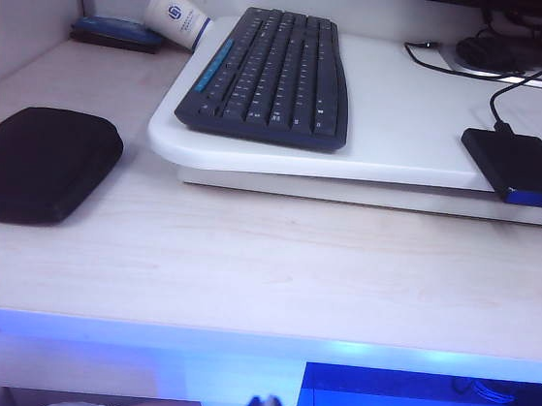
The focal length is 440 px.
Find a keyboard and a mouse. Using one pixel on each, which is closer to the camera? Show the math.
Keyboard: at (271, 86), depth ≈ 46.1 cm
Mouse: at (489, 53), depth ≈ 70.3 cm
Depths: 46.1 < 70.3
Closer to the camera: keyboard
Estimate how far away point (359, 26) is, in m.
0.775
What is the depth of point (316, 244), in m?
0.375
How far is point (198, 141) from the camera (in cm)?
37.5
